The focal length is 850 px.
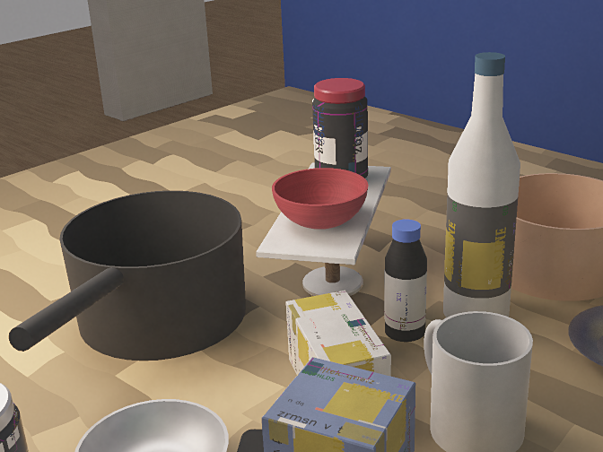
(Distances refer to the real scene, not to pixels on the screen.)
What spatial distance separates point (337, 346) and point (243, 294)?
215 millimetres

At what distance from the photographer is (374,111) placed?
166.3cm

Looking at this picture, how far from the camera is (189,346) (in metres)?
0.922

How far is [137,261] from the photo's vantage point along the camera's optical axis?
1.072m

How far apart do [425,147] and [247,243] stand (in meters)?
0.454

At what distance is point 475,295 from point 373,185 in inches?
8.03

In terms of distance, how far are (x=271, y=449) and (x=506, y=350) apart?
1.143ft

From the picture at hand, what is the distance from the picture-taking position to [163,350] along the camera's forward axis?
2.999 feet

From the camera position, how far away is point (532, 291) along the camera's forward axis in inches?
39.45

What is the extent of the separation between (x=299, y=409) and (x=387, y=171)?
24.47 inches

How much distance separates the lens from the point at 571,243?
3.136ft

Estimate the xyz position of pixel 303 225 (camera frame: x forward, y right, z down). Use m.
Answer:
(0.929, 0.002, 0.000)

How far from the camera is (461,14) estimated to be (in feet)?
4.826

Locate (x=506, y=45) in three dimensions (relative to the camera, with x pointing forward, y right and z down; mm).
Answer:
(1428, 348, -307)

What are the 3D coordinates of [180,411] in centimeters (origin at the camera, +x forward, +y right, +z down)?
(79.9, -11.3, 17.4)

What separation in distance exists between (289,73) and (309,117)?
0.226 m

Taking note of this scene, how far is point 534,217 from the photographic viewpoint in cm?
112.1

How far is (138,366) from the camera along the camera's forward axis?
2.987ft
